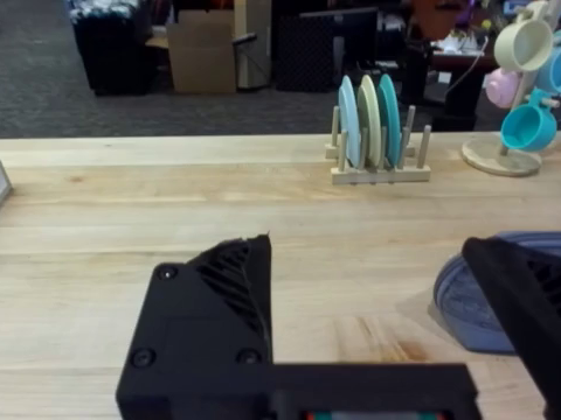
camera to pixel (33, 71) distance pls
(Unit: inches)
Around 144.1 inches
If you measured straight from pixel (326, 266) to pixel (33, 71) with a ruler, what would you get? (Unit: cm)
Around 410.3 centimeters
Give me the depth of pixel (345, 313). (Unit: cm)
Around 37.7 centimeters
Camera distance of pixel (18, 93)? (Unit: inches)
Around 127.1 inches
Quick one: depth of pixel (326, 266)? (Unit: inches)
Around 16.8 inches
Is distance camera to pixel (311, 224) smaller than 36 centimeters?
No
